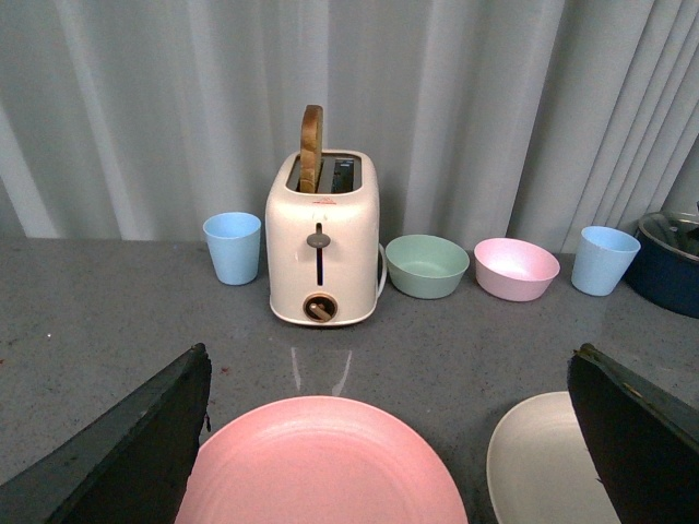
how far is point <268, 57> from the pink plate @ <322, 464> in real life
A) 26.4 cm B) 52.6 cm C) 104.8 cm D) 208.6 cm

B

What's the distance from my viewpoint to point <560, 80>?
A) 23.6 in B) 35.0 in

A

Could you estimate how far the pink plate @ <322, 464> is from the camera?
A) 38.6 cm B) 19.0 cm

A

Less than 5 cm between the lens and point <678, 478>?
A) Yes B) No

B

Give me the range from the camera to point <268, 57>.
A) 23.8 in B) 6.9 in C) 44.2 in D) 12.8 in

A

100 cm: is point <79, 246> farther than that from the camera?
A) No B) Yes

A

